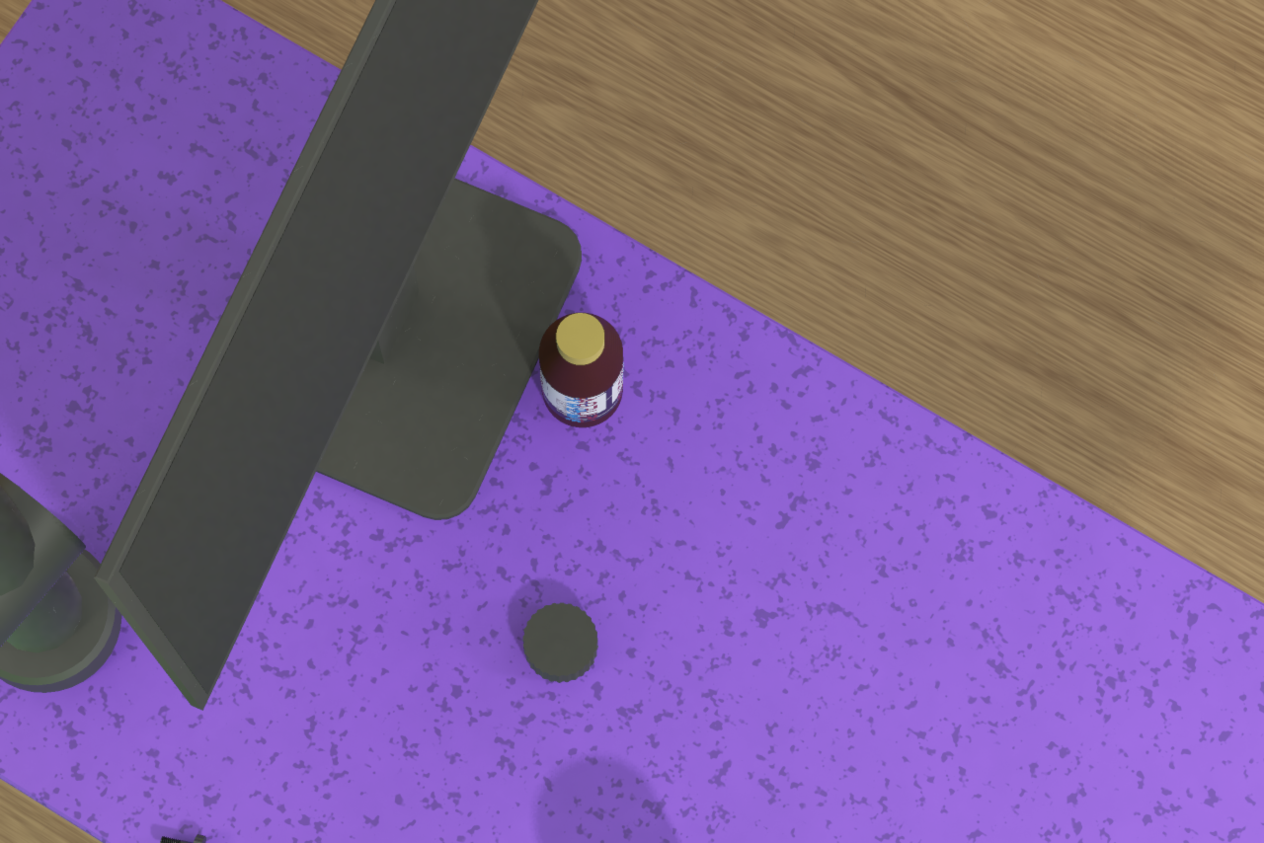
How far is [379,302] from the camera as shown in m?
1.90

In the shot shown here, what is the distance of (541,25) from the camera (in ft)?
10.09

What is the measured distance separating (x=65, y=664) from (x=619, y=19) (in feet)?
4.22

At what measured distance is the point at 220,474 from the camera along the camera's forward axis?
1667 millimetres

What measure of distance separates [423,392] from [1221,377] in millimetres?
1176

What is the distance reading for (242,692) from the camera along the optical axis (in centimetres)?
200.0

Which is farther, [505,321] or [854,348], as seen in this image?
[854,348]

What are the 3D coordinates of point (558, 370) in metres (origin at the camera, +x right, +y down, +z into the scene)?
(-0.046, -0.032, 1.959)

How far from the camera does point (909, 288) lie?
3007 millimetres

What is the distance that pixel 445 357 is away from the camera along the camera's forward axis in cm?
204.9

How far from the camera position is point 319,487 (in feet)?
6.68

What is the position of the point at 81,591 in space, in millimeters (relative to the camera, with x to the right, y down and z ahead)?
(-350, 108, 1981)

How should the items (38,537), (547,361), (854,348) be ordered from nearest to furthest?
(38,537), (547,361), (854,348)

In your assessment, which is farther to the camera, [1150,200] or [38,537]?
[1150,200]

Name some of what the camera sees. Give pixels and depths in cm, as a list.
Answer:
- cap (560, 643): 198.6 cm
- bottle (582, 369): 195.1 cm

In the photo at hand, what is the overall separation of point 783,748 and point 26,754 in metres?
0.48

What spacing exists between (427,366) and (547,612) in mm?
186

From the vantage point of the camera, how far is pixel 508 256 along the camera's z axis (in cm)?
206.7
